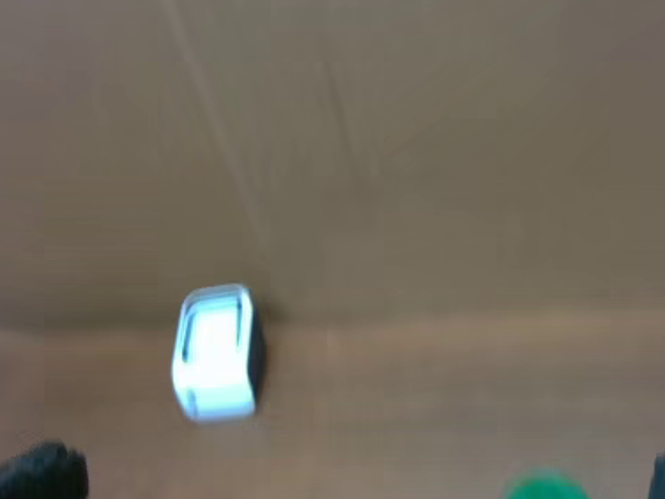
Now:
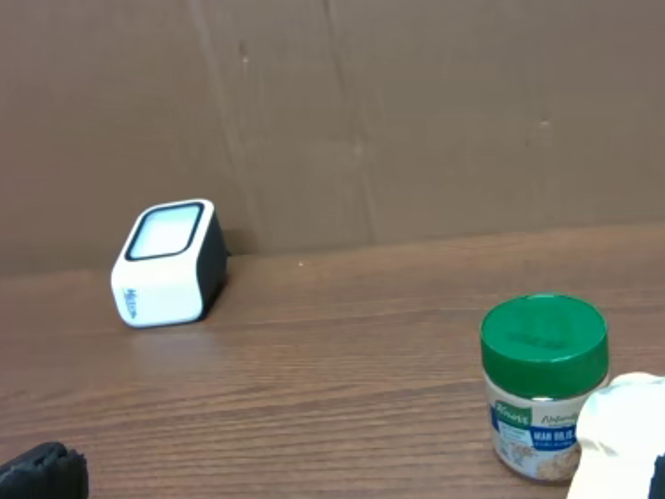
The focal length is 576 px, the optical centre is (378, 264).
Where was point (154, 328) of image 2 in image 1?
[214, 425]
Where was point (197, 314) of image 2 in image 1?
[250, 412]
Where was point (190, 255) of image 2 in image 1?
[240, 356]
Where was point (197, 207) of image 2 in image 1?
[236, 303]
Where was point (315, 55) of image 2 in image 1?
[337, 175]
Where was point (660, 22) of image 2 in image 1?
[652, 161]
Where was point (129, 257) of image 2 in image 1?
[186, 357]
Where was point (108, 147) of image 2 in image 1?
[145, 238]
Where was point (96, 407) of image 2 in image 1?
out of view
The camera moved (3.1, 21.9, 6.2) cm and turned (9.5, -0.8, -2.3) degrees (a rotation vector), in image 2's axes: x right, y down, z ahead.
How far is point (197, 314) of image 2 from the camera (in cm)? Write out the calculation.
In image 1: (250, 412)
Lens distortion: small
Without the rotation = (250, 412) rotated by (-9.5, 0.8, 2.3) degrees = (243, 513)
Shift in y = 513 - 314 = 199 px
Pixels from centre = 513 - 264 = 249 px
Depth = (focal length * move down - pixels from centre * move ahead) / shift = (576 * 21.9 - 249 * 6.2) / 199 = (12614.4 - 1543.8) / 199 = 11070.6 / 199 = 55.6 cm
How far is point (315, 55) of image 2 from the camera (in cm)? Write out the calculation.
In image 1: (337, 175)
Lens distortion: small
Without the rotation = (337, 175) rotated by (-9.5, 0.8, 2.3) degrees = (347, 270)
Shift in y = 270 - 55 = 215 px
Pixels from centre = 270 - 264 = 6 px
Depth = (focal length * move down - pixels from centre * move ahead) / shift = (576 * 21.9 - 6 * 6.2) / 215 = (12614.4 - 37.2) / 215 = 12577.2 / 215 = 58.5 cm
